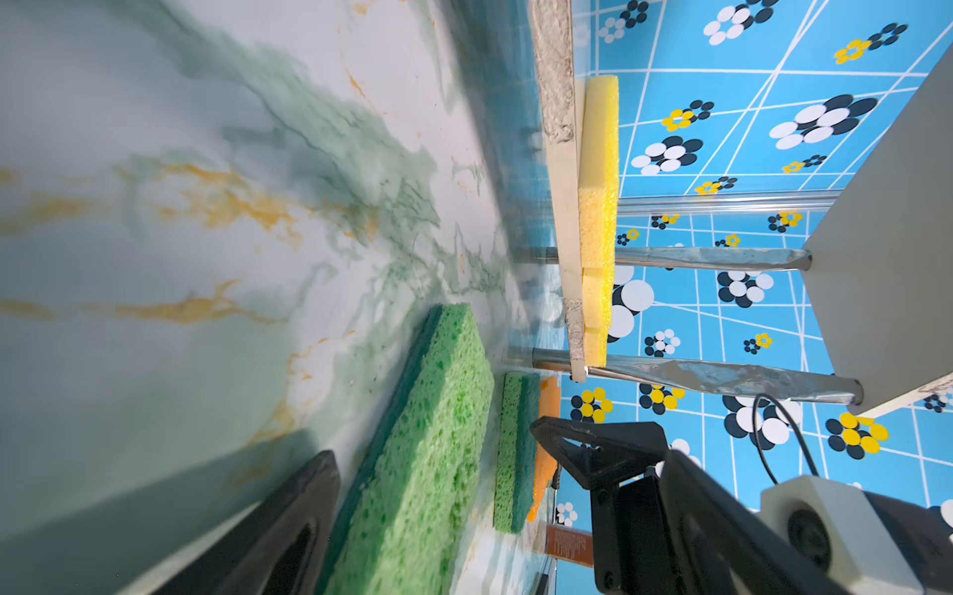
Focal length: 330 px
<question>The yellow sponge at (600, 125) to the right of the gripper?
[a] Yes
[b] No</question>
<answer>a</answer>
<question>To get the green sponge at (521, 385) to the yellow sponge at (600, 125), which way does it have to go in the frame: down or up?
[a] up
[b] down</question>
<answer>a</answer>
<question>Which way, right or left, must a person slide the green sponge at (521, 385) in this image to put it in line with the gripper?
[a] left
[b] right</question>
<answer>a</answer>
